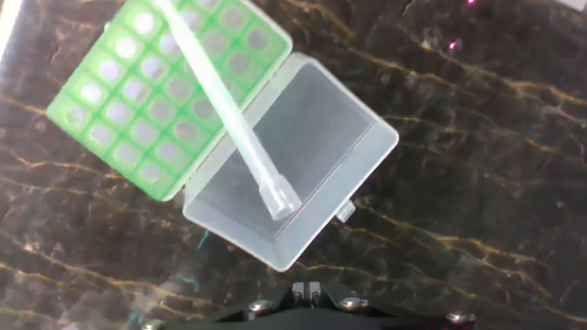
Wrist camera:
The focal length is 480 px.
Pixel 108,153: less than 0.19 meters from camera? (yes/no)
=> No
For this image, determine the depth of pixel 156,212. Give it in meters.
=> 0.444
Along the viewing direction, how far away is pixel 2,281, in meters?
=> 0.462
depth of pixel 291,181
Give it in meters.
=> 0.428
How far from the camera would you say pixel 330,49 is, in meters?
=> 0.408
